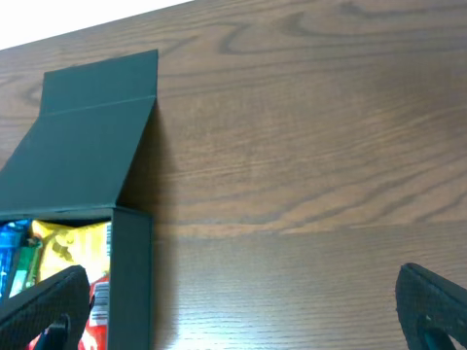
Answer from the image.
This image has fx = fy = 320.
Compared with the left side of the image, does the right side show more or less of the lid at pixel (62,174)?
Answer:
Less
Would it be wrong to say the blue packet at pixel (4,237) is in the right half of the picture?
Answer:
Yes
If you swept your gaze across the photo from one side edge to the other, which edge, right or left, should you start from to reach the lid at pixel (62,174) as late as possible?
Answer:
Right
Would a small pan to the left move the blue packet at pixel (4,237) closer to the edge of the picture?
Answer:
No
